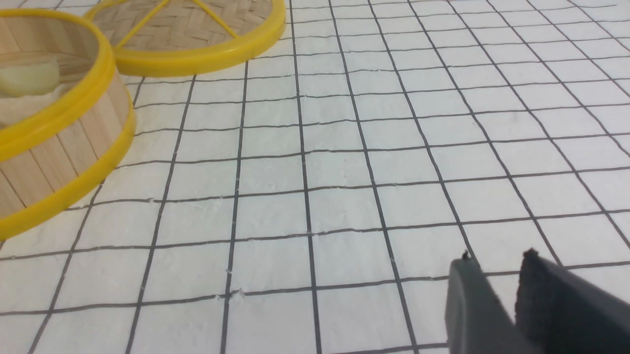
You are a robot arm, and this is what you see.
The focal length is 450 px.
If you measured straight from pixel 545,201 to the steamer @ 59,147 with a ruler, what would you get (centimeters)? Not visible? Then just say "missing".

approx. 31.4 cm

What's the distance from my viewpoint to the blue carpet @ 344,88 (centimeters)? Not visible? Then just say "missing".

missing

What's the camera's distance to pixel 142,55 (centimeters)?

approx. 42.2 cm

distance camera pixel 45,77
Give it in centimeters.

approx. 35.3 cm

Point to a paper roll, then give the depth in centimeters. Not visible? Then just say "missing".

missing

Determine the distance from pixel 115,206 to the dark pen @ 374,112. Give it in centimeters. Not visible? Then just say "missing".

missing

